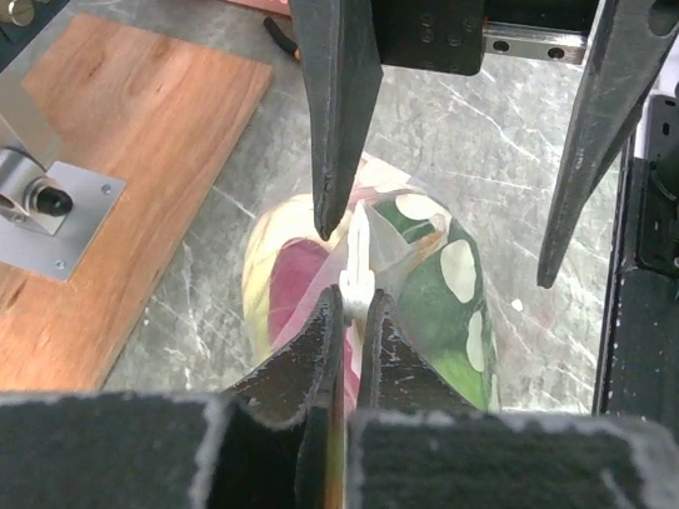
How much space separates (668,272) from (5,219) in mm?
567

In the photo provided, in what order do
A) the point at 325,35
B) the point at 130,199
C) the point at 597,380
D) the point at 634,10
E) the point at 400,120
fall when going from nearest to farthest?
the point at 634,10 → the point at 325,35 → the point at 597,380 → the point at 130,199 → the point at 400,120

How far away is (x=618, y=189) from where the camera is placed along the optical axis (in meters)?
0.494

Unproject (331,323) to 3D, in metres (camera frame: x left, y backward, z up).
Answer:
(0.001, -0.116, -0.015)

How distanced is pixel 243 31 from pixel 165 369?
0.359 meters

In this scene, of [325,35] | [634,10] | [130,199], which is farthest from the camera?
[130,199]

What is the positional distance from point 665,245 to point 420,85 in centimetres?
27.8

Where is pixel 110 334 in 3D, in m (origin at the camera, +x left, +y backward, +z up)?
(0.176, -0.435, -0.062)

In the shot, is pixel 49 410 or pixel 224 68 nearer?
pixel 49 410

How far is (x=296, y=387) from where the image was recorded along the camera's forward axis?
84 millimetres

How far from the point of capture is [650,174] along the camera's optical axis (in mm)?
476

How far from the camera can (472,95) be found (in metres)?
0.537

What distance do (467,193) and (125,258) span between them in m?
0.301

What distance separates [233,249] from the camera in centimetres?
47.5

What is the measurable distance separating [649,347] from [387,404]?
43.0cm

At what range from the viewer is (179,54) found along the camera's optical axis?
55.2cm

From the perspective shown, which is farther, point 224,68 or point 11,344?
point 224,68

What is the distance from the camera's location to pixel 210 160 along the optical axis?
19.71 inches

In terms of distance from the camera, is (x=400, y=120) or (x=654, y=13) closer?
(x=654, y=13)

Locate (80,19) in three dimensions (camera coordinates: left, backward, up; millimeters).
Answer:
(269, -577, 246)

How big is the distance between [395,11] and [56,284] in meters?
0.381

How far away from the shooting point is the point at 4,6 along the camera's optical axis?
7.60 inches

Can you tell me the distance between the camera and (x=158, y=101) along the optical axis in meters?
0.527
